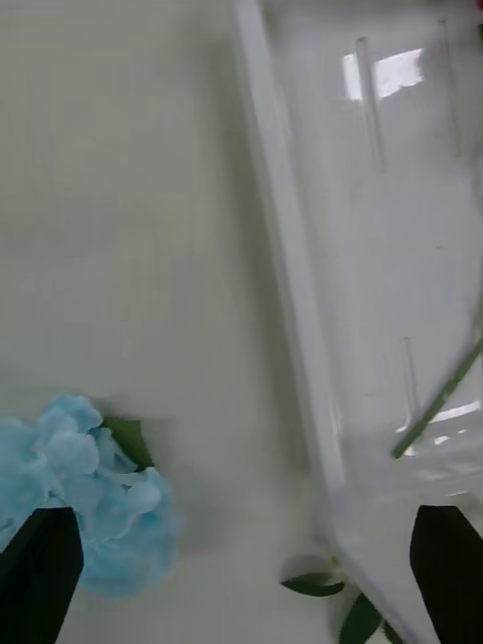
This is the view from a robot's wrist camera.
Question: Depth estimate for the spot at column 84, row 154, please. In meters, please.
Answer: about 0.241 m

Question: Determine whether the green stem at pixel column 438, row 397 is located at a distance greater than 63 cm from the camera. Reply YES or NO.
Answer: NO

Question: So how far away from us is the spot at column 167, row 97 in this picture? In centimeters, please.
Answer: about 23.6 cm

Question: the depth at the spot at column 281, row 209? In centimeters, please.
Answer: about 20.6 cm

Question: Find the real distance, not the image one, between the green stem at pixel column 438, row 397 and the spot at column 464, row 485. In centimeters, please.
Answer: about 6.3 cm

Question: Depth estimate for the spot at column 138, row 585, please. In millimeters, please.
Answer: about 208 mm

